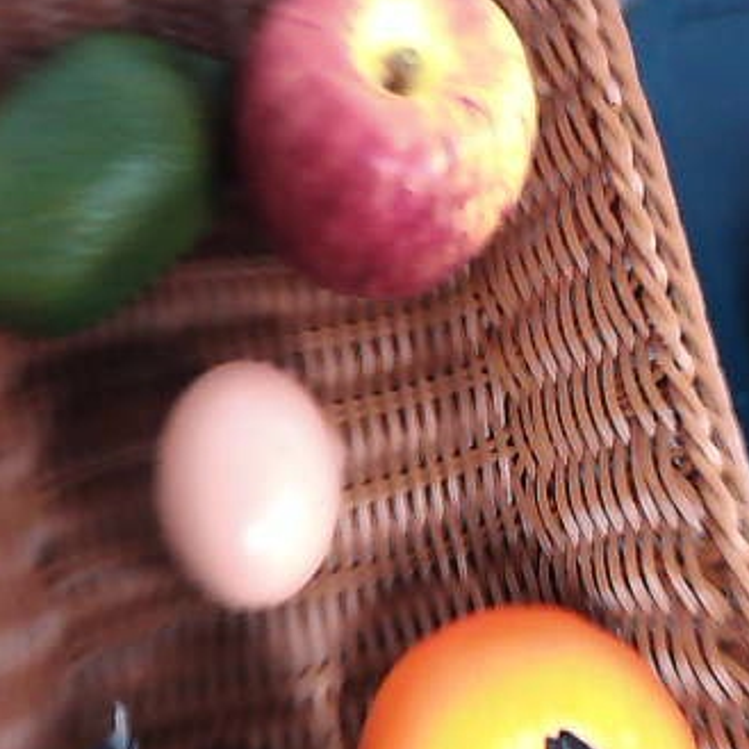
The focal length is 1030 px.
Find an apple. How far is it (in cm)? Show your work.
Position in the image: (390, 108)
Opposite edges: (240, 135), (533, 135)
Size in pixels = 533 - 240 = 293 px
Physical size ≈ 6.7 cm
Depth = focal length · physical size / size in pixels = 1030 · 6.7 / 293 = 23.6 cm
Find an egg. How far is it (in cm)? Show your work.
Position in the image: (247, 467)
Opposite edges: (249, 363), (249, 608)
Size in pixels = 608 - 363 = 245 px
Physical size ≈ 6.0 cm
Depth = focal length · physical size / size in pixels = 1030 · 6.0 / 245 = 25.2 cm
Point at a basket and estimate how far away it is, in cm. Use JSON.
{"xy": [545, 451], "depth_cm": 28.0}
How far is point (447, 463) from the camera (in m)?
0.29
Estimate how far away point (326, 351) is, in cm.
28.6
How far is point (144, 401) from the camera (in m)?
0.28
